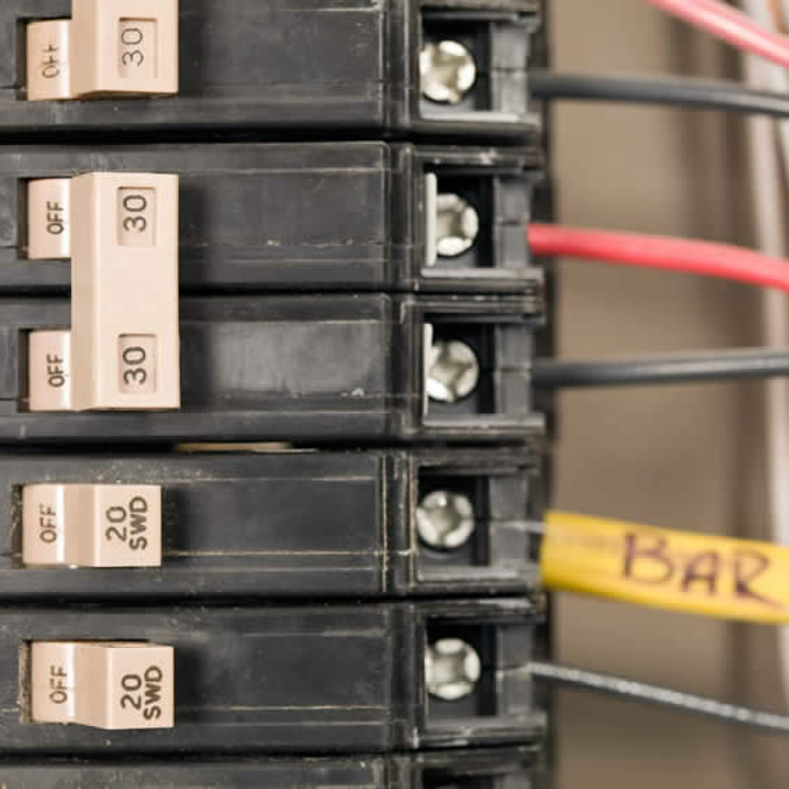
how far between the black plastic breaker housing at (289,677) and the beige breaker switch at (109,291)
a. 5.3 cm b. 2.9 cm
a
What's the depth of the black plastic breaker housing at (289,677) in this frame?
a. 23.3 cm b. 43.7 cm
a
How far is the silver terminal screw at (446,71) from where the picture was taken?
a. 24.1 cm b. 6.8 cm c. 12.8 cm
a
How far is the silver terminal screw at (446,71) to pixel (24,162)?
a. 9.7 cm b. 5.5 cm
b
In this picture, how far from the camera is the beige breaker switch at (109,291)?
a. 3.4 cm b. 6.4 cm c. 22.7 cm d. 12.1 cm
c
